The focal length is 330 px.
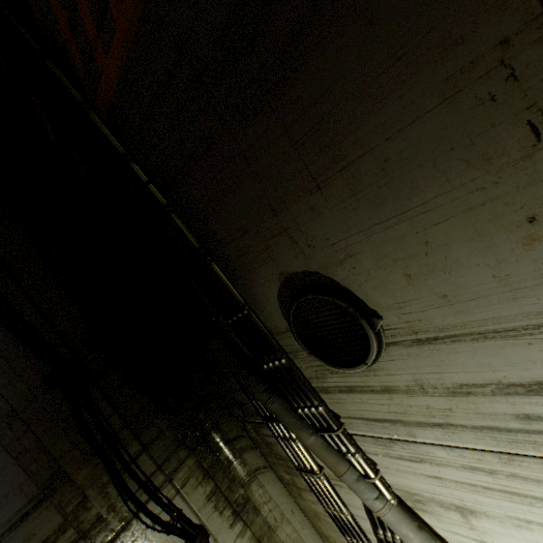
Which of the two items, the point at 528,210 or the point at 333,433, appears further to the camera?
the point at 333,433

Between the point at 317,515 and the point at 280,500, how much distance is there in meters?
0.65

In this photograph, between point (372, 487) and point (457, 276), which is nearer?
point (457, 276)

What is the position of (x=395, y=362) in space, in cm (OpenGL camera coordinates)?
(94, -70, -253)

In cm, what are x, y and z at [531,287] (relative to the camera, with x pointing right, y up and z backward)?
(132, -9, -177)

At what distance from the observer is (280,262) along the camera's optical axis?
8.99 feet

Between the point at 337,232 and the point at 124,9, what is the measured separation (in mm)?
2222

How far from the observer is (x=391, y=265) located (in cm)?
217

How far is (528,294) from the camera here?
179 cm

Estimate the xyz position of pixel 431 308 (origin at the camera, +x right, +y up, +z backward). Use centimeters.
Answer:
(101, -24, -215)

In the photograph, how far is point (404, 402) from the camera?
2.68 metres

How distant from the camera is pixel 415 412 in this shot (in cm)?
266

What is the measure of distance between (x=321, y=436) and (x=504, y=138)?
2997 mm

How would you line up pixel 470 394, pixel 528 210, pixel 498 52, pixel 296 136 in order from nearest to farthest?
pixel 498 52
pixel 528 210
pixel 296 136
pixel 470 394

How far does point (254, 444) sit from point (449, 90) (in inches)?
195

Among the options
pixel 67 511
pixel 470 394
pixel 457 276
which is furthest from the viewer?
pixel 67 511

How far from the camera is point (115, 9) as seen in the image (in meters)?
2.50

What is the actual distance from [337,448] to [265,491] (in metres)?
2.65

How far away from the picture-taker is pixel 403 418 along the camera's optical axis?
2770 mm

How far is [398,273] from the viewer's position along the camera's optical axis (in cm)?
217

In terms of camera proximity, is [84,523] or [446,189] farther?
[84,523]

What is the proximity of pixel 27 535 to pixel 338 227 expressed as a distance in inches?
183

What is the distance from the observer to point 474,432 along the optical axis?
242cm
